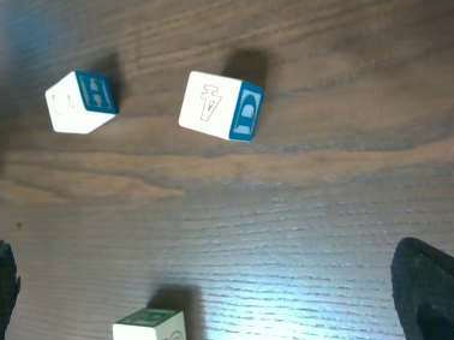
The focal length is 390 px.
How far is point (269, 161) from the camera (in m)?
0.208
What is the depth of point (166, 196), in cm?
24.1
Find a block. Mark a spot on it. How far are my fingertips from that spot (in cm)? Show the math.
Where the fingertips would meet: pixel (197, 271), depth ≈ 9.5 cm
Block: pixel (221, 100), depth ≈ 19.2 cm
Forward = object depth - fingertip depth = 19.2 - 9.5 = 9.7 cm
Right of the fingertips ≈ 1.2 cm
Down from the fingertips ≈ -4.8 cm
Distance = √(forward² + right² + down²) = √(9.7² + 1.2² + (-4.8)²) = 10.9 cm
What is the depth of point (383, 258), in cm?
17.7
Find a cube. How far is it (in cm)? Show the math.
Pixel: (79, 97)
Opposite edges: (49, 110), (112, 94)
Size in pixels = √((112 - 49)² + (110 - 94)²) = 65 px
Actual size ≈ 4.2 cm
Depth = focal length × actual size / size in pixels = 390 × 4.2 / 65 = 25.2 cm
